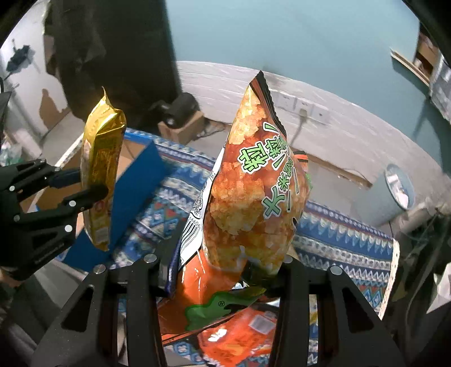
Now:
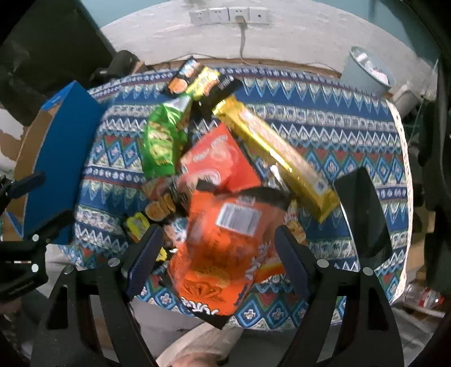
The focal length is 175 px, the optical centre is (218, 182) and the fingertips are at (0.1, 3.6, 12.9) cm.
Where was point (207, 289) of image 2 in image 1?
[226, 354]
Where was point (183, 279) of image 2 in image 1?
[213, 346]
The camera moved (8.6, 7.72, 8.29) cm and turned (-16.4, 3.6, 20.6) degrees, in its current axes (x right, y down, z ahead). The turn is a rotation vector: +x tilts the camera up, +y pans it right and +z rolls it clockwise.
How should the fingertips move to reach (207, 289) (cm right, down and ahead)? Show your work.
Match in image 1: (226, 354)
Lens distortion: too large to triangulate
Depth ≈ 13.6 cm
Right of the camera ≈ -1.0 cm
Down from the camera ≈ 9.6 cm
From the fingertips = (right, down, depth) - fingertips = (-1.0, 9.6, 13.6) - (0.1, 3.6, 12.9) = (-1.1, 6.0, 0.7) cm
Would closing now pinch that exact spot? no
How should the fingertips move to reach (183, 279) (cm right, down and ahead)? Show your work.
Match in image 1: (213, 346)
Lens distortion: too large to triangulate
Depth ≈ 13.8 cm
Right of the camera ≈ -3.2 cm
Down from the camera ≈ 8.8 cm
From the fingertips = (right, down, depth) - fingertips = (-3.2, 8.8, 13.8) - (0.1, 3.6, 12.9) = (-3.3, 5.2, 0.9) cm
Would closing now pinch that exact spot? no
